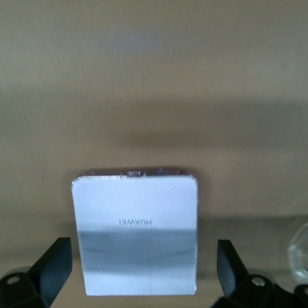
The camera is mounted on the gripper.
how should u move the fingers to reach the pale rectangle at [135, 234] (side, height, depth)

Left: 0.006 metres / up: 0.013 metres / back: 0.012 metres

